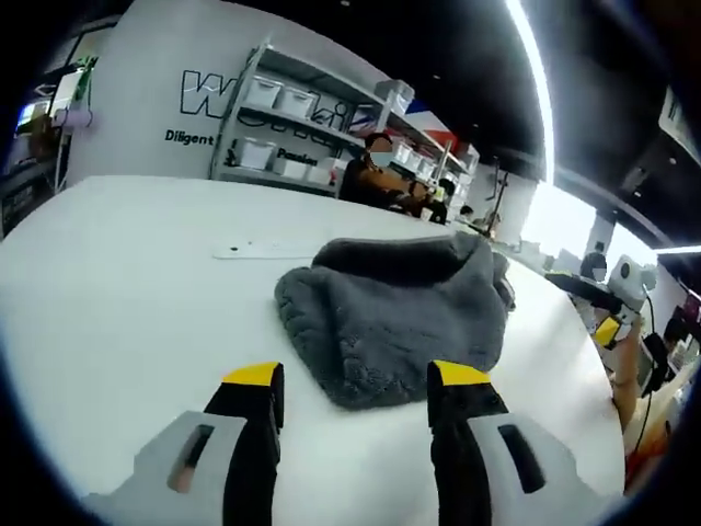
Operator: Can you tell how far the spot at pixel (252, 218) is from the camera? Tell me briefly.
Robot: Maybe 41.0 cm.
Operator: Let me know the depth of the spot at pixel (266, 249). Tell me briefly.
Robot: About 30.6 cm.
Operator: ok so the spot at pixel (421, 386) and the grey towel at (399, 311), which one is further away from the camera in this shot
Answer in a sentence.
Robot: The grey towel at (399, 311) sits farther back.
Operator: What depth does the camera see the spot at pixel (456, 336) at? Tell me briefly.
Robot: Somewhere near 19.3 cm.
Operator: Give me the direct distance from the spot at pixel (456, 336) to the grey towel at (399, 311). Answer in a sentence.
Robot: The distance is about 6.0 cm.
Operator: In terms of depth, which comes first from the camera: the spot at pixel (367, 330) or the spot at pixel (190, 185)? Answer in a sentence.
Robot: The spot at pixel (367, 330) is the nearer one.
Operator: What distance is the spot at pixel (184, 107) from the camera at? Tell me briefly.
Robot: Around 137.7 cm.
